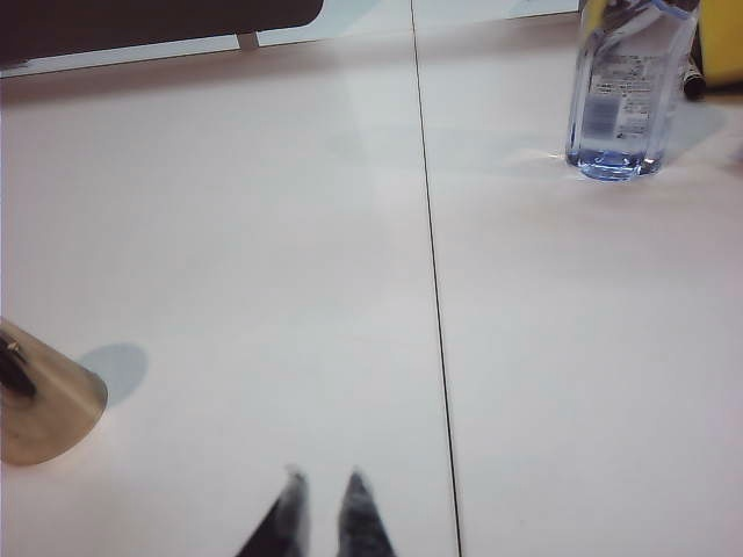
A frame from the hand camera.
what's the x/y/z offset of the shiny gold metal jigger from the fingertips in cm? camera axes: x right, y down, z forward
Answer: -13.4, 1.8, 13.8
Compute the offset of the bottle from the fingertips (where they meet when closed) in the camera frame, x right, y down, z forward, in cm.
Answer: 15.2, -16.9, 20.0
